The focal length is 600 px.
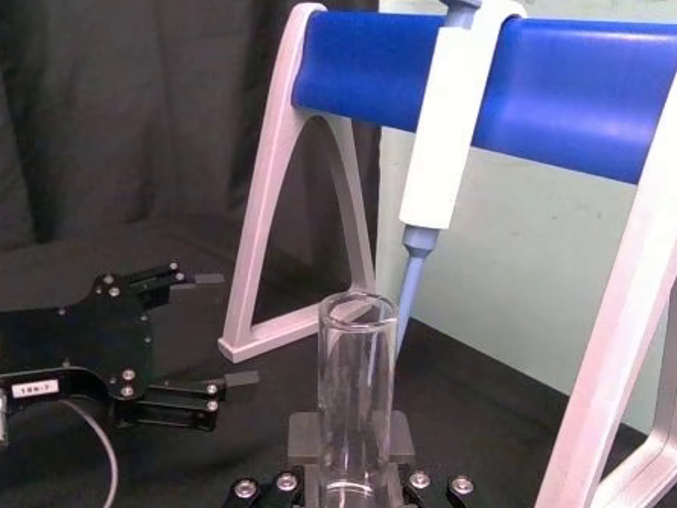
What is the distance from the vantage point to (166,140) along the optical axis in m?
0.74

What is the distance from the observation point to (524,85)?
0.31 meters

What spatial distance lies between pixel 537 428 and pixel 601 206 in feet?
1.19

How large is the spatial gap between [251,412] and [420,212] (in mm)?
212

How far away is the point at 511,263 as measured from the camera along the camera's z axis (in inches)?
32.63

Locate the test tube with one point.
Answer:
(355, 387)

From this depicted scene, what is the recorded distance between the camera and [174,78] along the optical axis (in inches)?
27.96

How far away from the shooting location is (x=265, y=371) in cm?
48.9

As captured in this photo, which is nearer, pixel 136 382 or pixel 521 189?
pixel 136 382

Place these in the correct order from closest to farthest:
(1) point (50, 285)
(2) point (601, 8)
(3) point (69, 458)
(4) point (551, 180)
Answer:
(3) point (69, 458)
(1) point (50, 285)
(2) point (601, 8)
(4) point (551, 180)

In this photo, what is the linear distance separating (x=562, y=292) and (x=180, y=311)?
49.1 centimetres

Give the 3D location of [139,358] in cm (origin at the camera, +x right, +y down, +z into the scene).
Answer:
(-10.4, 5.5, 30.8)

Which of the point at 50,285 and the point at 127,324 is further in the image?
the point at 50,285

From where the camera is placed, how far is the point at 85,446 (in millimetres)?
392

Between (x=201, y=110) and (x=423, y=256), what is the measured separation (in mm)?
491

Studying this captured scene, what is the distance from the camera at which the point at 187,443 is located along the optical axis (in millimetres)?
405

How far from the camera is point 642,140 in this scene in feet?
0.88

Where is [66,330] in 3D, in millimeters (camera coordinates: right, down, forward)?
(-141, 40, 303)
